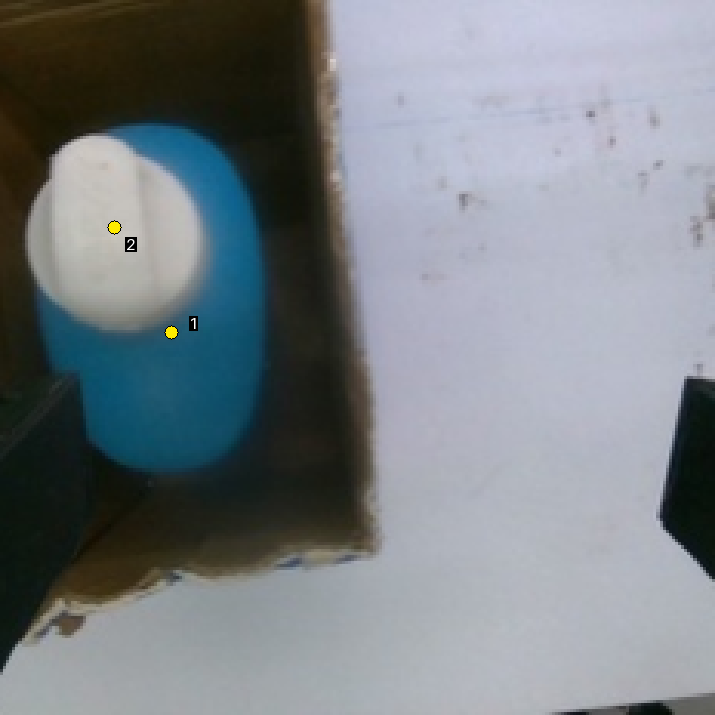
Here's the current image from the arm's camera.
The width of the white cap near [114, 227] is 2.8cm.
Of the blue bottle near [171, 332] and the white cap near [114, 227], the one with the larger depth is the blue bottle.
